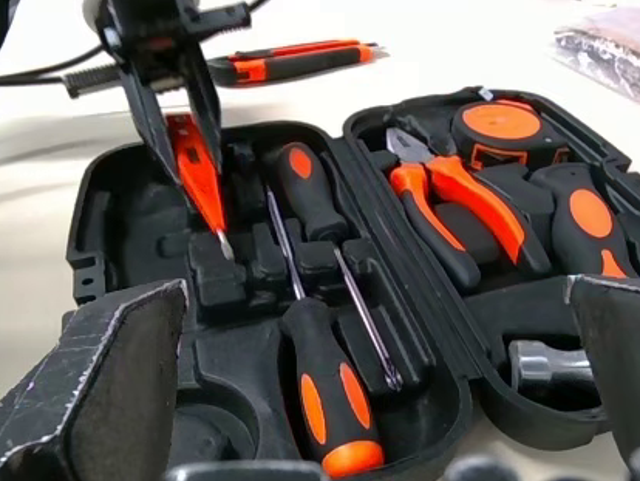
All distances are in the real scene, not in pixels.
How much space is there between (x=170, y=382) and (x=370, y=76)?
1.521 ft

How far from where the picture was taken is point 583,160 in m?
0.35

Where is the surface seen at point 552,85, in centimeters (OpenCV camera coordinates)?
(19.2, -12.7, 50.6)

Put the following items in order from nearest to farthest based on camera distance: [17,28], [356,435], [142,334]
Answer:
[142,334] < [356,435] < [17,28]

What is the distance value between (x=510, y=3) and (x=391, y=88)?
0.26 m

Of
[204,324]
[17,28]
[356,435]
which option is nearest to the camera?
[356,435]

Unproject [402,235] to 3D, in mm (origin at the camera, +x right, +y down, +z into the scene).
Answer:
(39, -2, 287)

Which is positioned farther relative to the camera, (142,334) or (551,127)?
(551,127)

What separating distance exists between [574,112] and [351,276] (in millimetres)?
285

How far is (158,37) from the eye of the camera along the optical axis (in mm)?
298

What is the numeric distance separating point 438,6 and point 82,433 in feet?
2.23

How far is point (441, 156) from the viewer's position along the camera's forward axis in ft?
1.13

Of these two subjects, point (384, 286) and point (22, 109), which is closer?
point (384, 286)

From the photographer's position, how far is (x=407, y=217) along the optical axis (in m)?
0.30

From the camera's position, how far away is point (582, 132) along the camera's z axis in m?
0.36

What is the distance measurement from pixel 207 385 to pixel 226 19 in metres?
0.19

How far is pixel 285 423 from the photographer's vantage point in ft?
0.71

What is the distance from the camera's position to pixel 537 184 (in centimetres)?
32.8

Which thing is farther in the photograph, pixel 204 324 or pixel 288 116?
pixel 288 116

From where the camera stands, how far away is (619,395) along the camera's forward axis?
3.28 inches

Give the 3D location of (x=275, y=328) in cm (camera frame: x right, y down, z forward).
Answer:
(-1.8, 3.7, 25.4)

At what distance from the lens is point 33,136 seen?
43.2 cm
